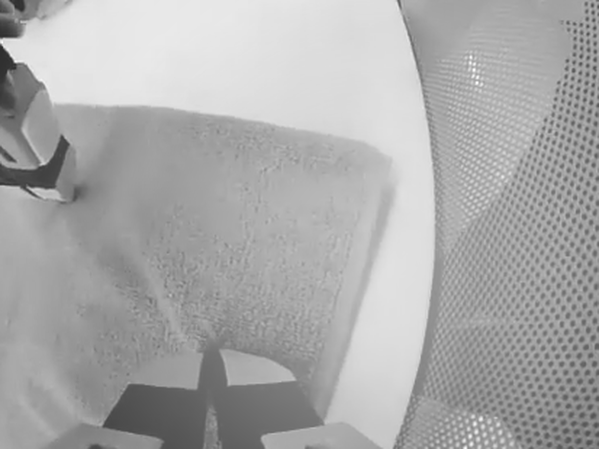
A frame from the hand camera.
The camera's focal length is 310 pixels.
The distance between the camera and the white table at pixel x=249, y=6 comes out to 0.195 m.
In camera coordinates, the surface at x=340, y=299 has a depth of 0.123 m.
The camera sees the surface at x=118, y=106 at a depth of 0.167 m.
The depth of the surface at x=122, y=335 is 0.115 m.
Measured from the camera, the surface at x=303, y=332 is 0.116 m away.
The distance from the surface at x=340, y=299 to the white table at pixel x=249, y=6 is 0.219 m.
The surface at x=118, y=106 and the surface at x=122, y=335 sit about 0.148 m from each other.
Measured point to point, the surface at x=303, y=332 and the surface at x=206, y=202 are 0.072 m apart.
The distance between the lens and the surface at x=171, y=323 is 0.117 m.
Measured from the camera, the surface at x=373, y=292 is 0.125 m away.
